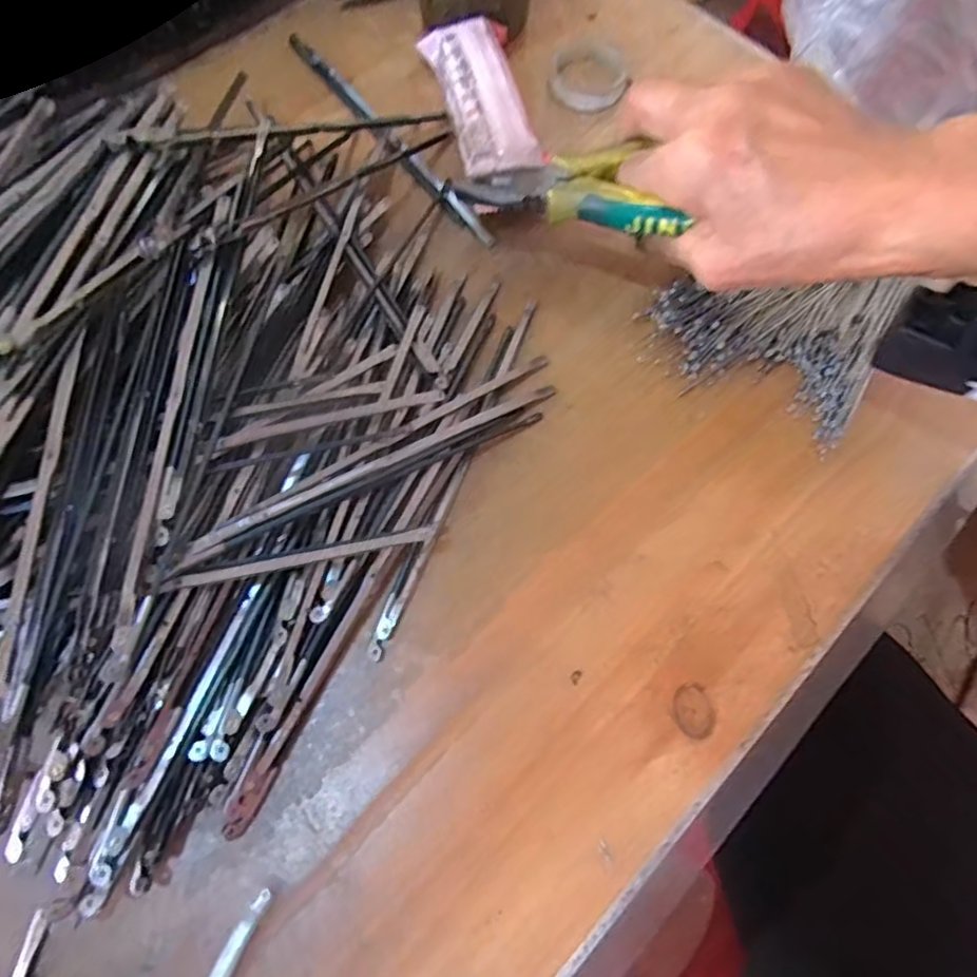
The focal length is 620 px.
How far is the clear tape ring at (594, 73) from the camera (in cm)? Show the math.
Edge pixels: (549, 78), (630, 77)
Actual span ≈ 4.9 cm
Apparent span = √((630 − 549)² + (78 − 77)²) = 81 px
Depth = focal length × actual span / apparent span = 620 × 4.9 / 81 = 37.5 cm
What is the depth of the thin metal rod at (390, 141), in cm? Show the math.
Edge pixels: (289, 36), (491, 244)
Actual span ≈ 16.4 cm
Apparent span = √((491 − 289)² + (244 − 36)²) = 290 px
Depth = focal length × actual span / apparent span = 620 × 16.4 / 290 = 35.1 cm
